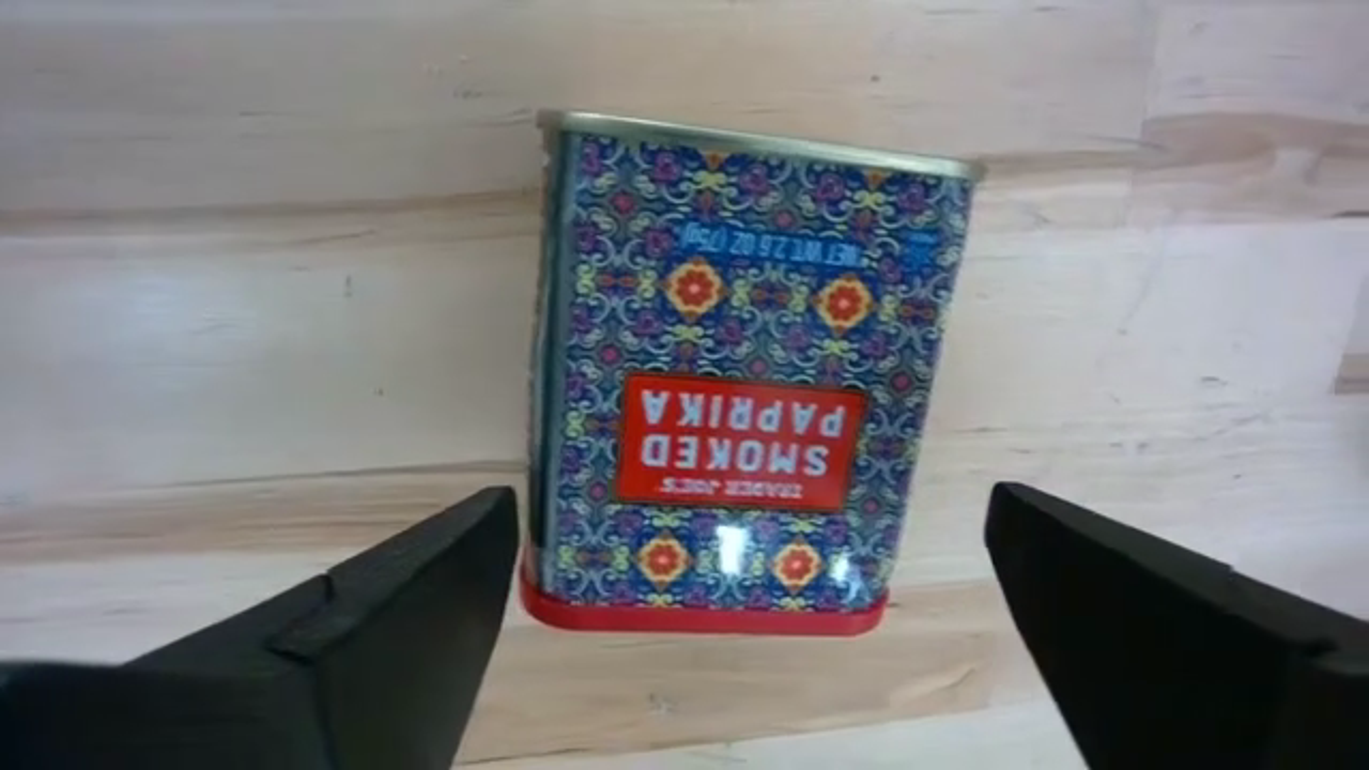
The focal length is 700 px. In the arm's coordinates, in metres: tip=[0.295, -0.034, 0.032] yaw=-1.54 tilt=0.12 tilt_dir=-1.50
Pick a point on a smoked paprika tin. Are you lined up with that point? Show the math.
Smoked paprika tin: at (739, 373)
Spot straight below the gripper: (744, 488)
Gap right in the image ≈ -0.001 m
Gap up in the image ≈ 0.020 m
Image right, in the arm's axes = (cos(yaw), sin(yaw)) = (cos(-1.54), sin(-1.54)) = (0.031, -1.000)
Image up, in the arm's axes = (-sin(yaw), cos(yaw)) = (1.000, 0.031)
Move = gap right * image right + gap up * image up = -0.001 * (0.031, -1.000) + 0.020 * (1.000, 0.031) = (0.020, 0.002) m
Target = tip + move = (0.295, -0.034) + (0.020, 0.002) = (0.315, -0.032) m
Distance to move = sqrt(0.020^2 + 0.002^2) = 0.02010 m
Lined up (within 0.02 m)? 0.02010 >= 0.02, so no
